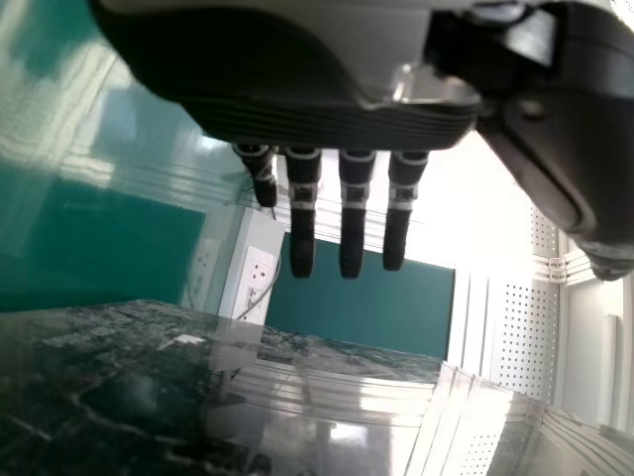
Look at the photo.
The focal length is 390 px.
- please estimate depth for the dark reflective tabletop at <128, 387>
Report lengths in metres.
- 0.107m, roughly.
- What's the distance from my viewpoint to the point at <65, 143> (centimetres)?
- Roughly 18.0cm from the viewpoint.
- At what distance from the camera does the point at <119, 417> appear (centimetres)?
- Around 8.4cm.
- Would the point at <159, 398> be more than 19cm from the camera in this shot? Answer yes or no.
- No.
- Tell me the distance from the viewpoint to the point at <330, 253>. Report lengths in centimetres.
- Roughly 90.3cm.
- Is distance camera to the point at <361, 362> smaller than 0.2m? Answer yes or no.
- No.
